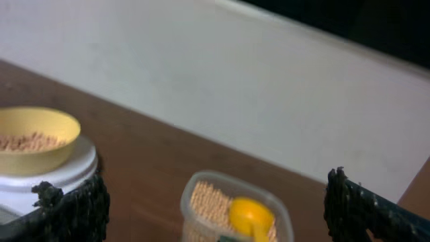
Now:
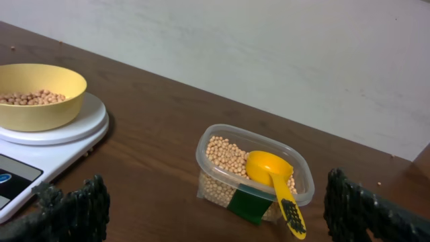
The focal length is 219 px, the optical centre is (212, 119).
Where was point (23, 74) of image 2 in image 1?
[18, 118]
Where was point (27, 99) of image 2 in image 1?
[19, 143]
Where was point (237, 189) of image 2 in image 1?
[218, 240]
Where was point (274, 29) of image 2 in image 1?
[258, 81]
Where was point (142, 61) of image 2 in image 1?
[134, 103]
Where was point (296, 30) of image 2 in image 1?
[278, 83]
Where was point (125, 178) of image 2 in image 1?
[108, 225]
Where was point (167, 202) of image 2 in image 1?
out of view
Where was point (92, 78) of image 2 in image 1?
[85, 119]
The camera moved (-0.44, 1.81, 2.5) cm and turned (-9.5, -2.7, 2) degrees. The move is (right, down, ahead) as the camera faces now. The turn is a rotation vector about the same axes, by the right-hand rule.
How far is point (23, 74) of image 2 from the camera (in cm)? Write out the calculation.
Same point in image 1: (18, 118)
Lens distortion: small
Corrected for the turn = (18, 118) rotated by (9.5, 2.7, -2) degrees = (33, 89)
Parallax in y = 89 - 74 = 15 px
Pixels from centre = 89 - 119 = -30 px
Depth = (focal length × move down - pixels from centre × move ahead) / parallax = (219 × 1.81 - (-30) × 2.5) / 15 = (396.39 - (-75)) / 15 = 471.39 / 15 = 31.4 cm
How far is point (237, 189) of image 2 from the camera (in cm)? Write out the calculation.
Same point in image 1: (218, 240)
Lens distortion: small
Corrected for the turn = (218, 240) rotated by (9.5, 2.7, -2) degrees = (231, 196)
Parallax in y = 196 - 189 = 7 px, too small to triangulate
Estimated depth ≈ 26.5 cm
